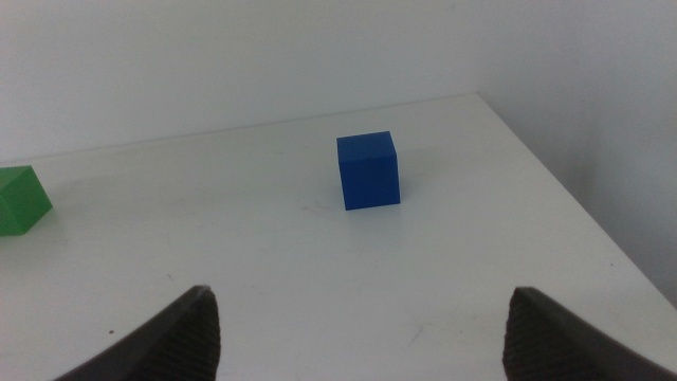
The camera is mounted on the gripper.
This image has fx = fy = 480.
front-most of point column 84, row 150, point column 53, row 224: Point column 53, row 224
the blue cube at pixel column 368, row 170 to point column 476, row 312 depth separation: 98mm
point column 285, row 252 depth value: 396mm
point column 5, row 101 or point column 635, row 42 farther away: Point column 5, row 101
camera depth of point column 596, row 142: 607mm
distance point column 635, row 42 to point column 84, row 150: 664mm
